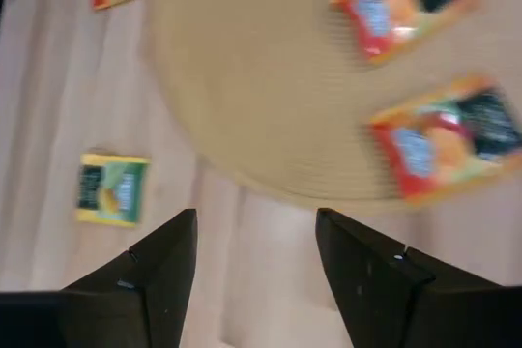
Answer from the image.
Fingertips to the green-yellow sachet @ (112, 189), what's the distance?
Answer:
0.229 m.
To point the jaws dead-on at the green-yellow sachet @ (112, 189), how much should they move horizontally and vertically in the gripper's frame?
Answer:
Left by 0.126 m, down by 0.065 m.
